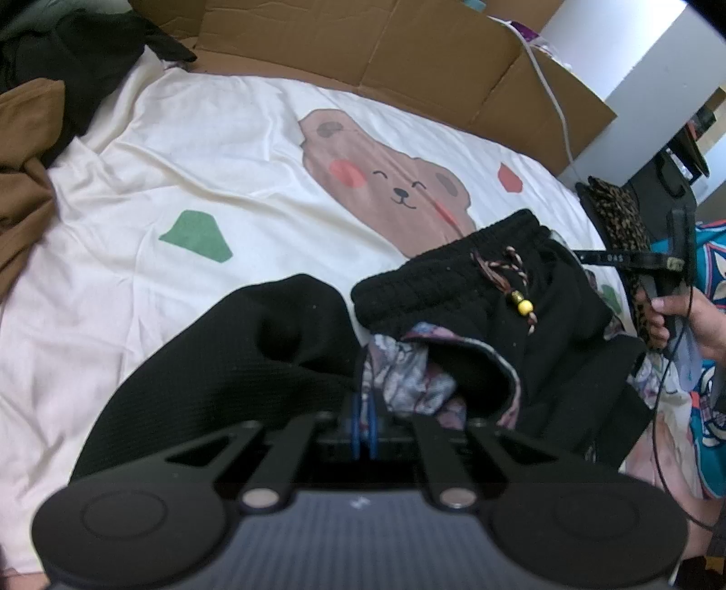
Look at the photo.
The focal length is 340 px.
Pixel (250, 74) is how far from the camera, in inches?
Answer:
roughly 14.7 in
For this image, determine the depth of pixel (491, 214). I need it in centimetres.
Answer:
roughly 36.6 cm
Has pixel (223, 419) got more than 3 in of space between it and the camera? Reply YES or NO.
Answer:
YES
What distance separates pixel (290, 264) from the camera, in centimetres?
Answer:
roughly 22.7 cm
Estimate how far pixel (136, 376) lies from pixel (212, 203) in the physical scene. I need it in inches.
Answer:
roughly 6.0 in
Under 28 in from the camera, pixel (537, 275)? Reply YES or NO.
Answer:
YES
